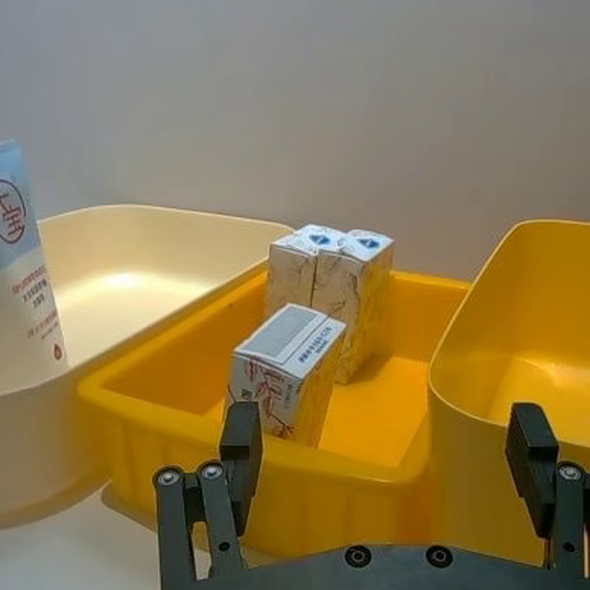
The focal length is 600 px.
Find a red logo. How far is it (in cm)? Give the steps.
Pixel: (6, 207)
Opposite edges: (5, 179), (10, 243)
Span in the image = sqrt((10 - 5)^2 + (243 - 179)^2) = 64 px
True span ≈ 3.7 cm
Depth = focal length * true span / span in the image = 600 * 3.7 / 64 = 34.7 cm
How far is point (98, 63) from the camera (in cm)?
58.1
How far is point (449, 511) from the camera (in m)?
0.222
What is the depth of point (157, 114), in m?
0.578
